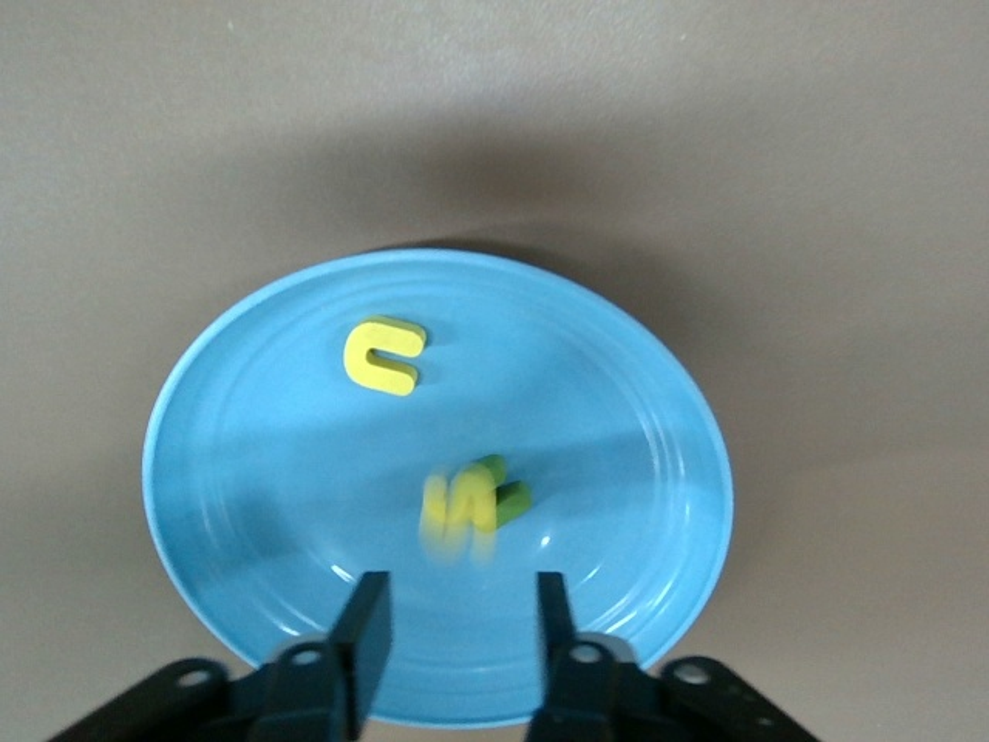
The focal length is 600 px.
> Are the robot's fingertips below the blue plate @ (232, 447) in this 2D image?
yes
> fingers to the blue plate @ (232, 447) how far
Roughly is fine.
4 inches
